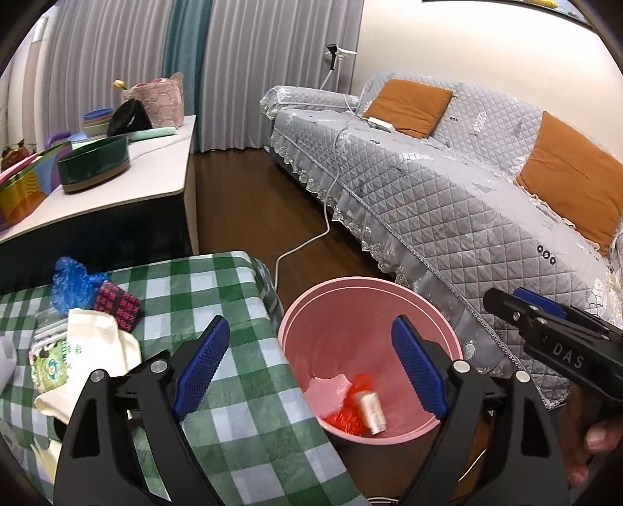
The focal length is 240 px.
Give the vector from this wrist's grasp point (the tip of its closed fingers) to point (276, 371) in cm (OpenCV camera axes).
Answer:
(-3.1, 7.1, 6.5)

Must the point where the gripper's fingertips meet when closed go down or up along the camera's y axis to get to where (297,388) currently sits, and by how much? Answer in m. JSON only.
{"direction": "down", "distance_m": 0.084}

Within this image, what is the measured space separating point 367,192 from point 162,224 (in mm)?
618

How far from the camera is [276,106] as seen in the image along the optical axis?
4.408ft

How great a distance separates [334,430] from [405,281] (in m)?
0.534

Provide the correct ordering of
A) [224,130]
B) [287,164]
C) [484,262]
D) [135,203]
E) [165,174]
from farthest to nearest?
[224,130] → [287,164] → [484,262] → [165,174] → [135,203]

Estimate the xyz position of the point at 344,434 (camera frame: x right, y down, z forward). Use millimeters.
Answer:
(30, 170, 178)

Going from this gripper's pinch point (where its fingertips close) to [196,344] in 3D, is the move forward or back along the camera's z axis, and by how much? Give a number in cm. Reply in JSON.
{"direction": "back", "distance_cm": 4.7}

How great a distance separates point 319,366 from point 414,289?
0.348 meters

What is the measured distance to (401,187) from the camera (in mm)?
600

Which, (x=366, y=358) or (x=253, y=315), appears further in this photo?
(x=366, y=358)

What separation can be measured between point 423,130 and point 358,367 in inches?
46.37

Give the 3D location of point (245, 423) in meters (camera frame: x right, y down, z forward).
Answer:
(-0.054, 0.137, 0.152)

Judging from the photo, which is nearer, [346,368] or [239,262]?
[239,262]

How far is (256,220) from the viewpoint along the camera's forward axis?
1026mm

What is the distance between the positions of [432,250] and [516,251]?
0.746ft

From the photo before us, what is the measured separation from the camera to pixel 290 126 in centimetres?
119.8

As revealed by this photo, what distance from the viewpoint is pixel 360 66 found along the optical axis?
168.9 centimetres

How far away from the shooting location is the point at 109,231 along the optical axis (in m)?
0.222

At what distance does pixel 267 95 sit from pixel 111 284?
1678 mm

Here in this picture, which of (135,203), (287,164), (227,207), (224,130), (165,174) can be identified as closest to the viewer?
(135,203)

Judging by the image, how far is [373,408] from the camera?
1.110ft

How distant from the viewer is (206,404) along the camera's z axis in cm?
15.8

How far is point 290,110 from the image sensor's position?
51.58 inches

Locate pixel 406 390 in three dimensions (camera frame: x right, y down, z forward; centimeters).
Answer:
(16.7, 24.1, 35.0)

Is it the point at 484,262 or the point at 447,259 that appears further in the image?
the point at 447,259

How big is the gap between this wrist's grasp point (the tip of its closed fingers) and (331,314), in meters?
0.252
